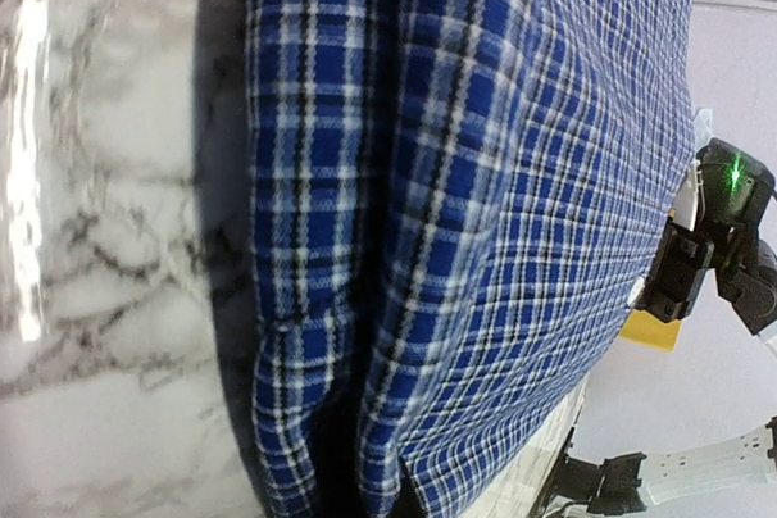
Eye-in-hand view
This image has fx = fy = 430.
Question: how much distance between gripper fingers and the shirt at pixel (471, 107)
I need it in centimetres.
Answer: 8.4

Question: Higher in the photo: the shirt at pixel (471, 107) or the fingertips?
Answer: the shirt at pixel (471, 107)

